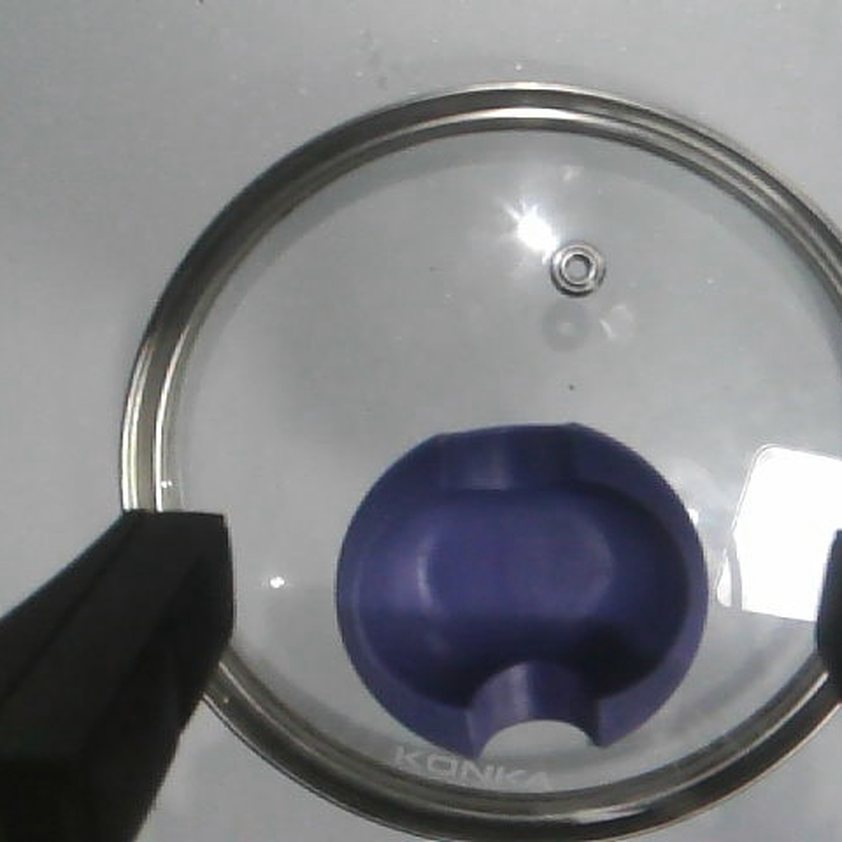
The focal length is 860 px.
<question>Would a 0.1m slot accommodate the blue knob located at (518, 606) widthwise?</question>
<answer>Yes</answer>
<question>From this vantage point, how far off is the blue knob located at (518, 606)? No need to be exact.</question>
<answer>Roughly 15cm</answer>
